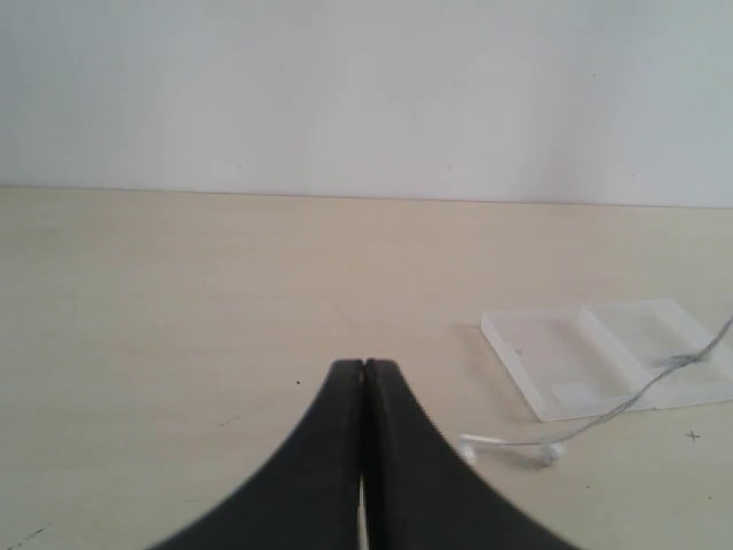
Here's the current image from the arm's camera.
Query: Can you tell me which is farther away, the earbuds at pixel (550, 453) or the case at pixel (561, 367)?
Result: The case
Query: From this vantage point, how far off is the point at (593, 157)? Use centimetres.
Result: 70.4 cm
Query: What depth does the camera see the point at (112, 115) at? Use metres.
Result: 0.585 m
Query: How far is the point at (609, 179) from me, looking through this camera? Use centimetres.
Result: 72.4 cm
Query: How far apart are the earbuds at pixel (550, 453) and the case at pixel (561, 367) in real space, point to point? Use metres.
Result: 0.092 m
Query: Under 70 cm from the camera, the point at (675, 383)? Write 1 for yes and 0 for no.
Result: 1
